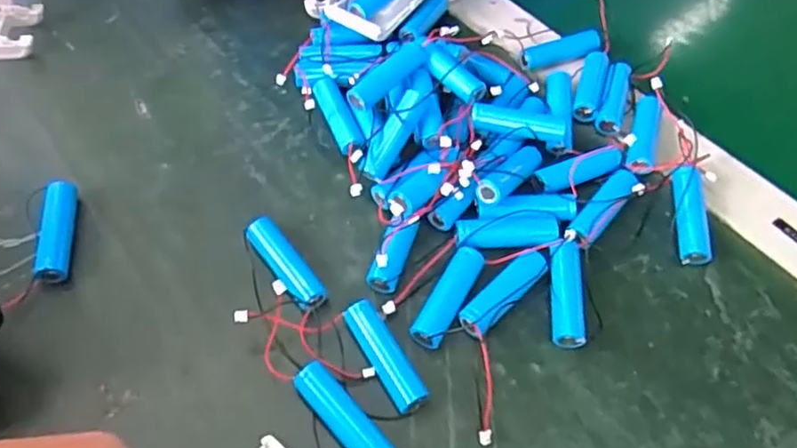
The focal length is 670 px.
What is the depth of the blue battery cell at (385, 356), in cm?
29.2
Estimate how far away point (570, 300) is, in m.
0.30
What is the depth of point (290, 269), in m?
0.31
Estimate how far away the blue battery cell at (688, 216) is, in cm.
33.7
